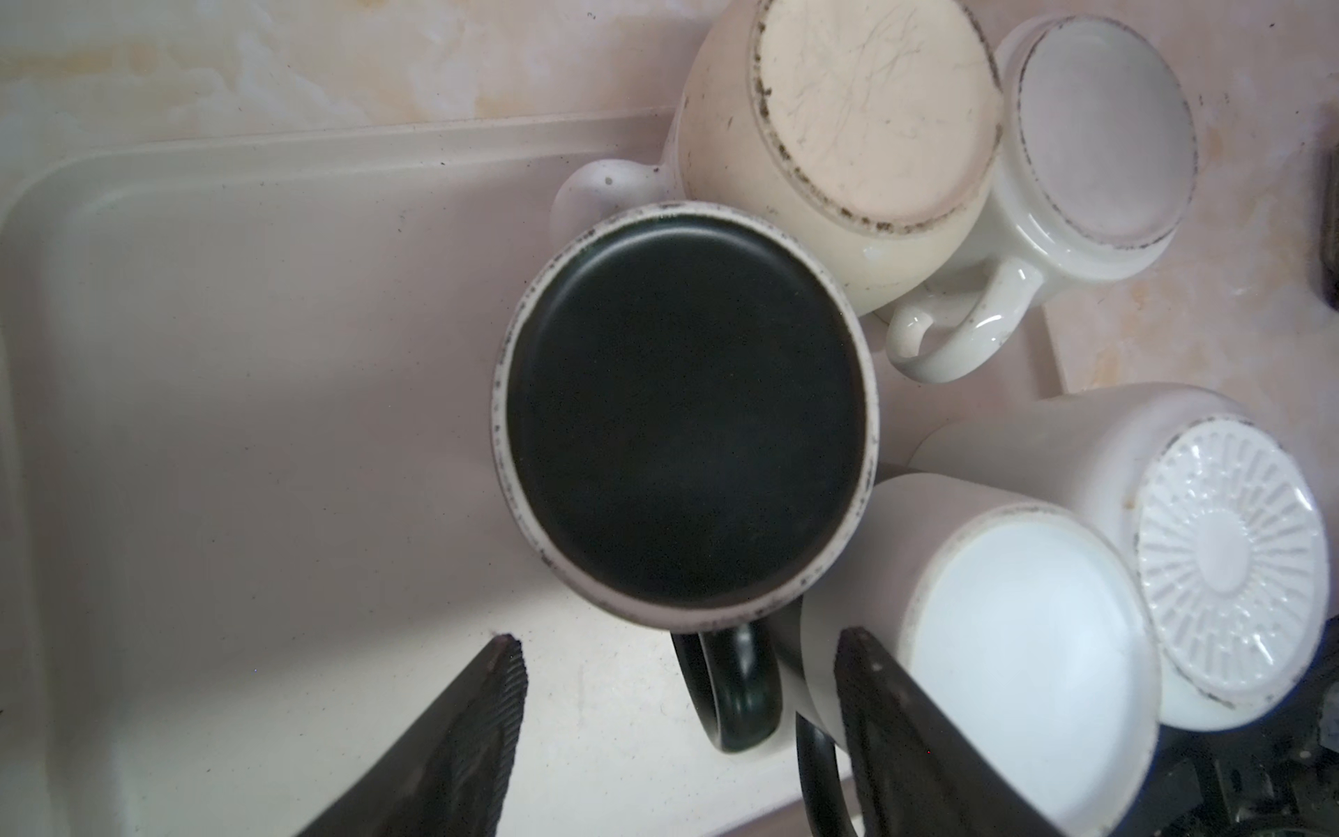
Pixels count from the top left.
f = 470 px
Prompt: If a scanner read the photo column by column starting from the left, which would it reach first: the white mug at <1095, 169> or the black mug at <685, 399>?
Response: the black mug

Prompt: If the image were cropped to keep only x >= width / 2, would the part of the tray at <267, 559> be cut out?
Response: yes

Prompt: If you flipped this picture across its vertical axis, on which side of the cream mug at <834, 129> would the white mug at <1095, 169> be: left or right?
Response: left

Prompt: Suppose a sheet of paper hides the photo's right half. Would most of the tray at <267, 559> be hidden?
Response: no

